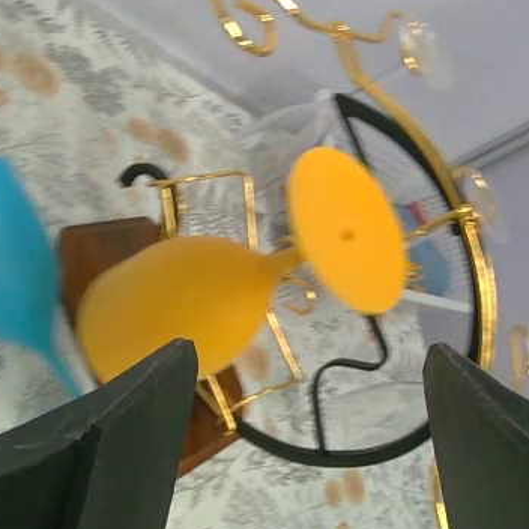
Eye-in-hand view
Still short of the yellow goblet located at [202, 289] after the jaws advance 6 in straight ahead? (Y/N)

N

